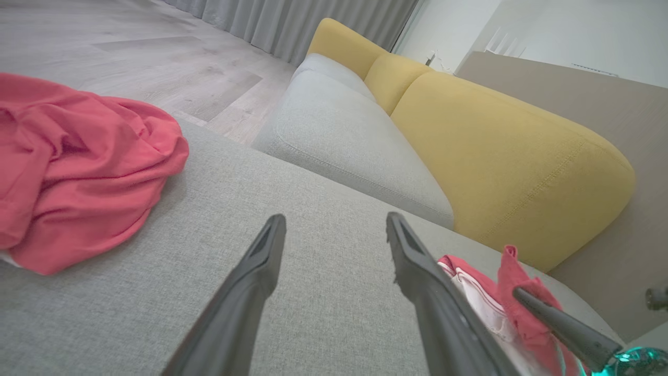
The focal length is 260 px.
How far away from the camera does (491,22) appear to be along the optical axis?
59.55 inches

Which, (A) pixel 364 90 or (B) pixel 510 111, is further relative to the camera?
(A) pixel 364 90

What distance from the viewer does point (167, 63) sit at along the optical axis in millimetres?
1448

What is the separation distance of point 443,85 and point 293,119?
2.751ft

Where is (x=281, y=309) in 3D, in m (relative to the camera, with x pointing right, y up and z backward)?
(-0.040, -0.083, -0.191)

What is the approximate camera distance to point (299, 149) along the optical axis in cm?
55.5

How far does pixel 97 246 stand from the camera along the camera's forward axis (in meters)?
0.15

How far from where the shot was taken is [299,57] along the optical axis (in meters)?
3.29

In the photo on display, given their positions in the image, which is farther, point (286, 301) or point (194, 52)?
point (194, 52)

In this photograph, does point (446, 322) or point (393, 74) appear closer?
point (446, 322)

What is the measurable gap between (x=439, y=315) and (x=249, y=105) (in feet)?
5.41

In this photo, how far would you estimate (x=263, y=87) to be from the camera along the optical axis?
1933 mm

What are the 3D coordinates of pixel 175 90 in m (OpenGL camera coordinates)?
(-0.783, 0.541, -1.235)

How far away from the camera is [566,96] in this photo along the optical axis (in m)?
0.91

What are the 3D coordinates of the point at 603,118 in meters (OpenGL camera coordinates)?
(0.859, 0.259, -0.768)

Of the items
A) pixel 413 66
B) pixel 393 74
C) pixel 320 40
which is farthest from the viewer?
pixel 320 40

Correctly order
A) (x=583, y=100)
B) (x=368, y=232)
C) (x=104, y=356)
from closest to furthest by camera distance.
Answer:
(x=104, y=356)
(x=368, y=232)
(x=583, y=100)

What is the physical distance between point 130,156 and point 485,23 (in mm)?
2033

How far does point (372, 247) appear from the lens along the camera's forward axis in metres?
0.30

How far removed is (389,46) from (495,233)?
3374 mm

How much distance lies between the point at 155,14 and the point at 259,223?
304.6cm

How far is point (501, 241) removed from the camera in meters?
0.65

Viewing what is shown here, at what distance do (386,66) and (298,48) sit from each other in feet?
5.72
